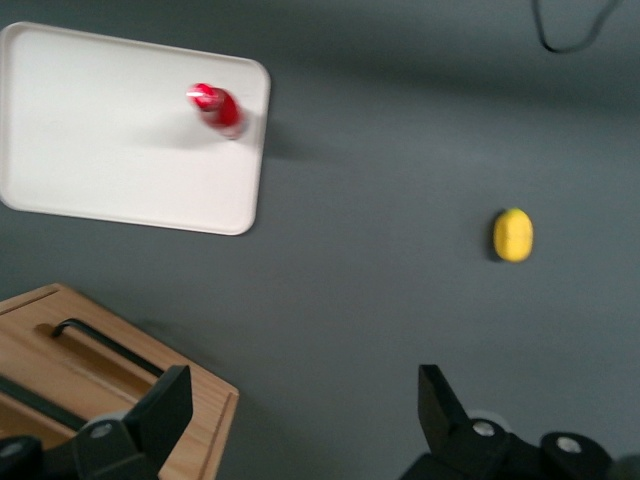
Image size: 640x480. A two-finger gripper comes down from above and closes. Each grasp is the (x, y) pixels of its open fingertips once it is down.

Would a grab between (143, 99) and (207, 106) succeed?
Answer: No

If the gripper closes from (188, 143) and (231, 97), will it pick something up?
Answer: No

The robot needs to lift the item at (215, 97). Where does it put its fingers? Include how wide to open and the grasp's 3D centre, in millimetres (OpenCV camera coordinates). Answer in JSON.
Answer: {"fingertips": [[178, 111], [241, 97]], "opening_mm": 74, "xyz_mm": [-131, -157, 441]}

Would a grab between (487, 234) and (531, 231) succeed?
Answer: Yes

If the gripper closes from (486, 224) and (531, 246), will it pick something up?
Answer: Yes

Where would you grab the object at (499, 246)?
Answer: [[484, 236], [534, 233]]

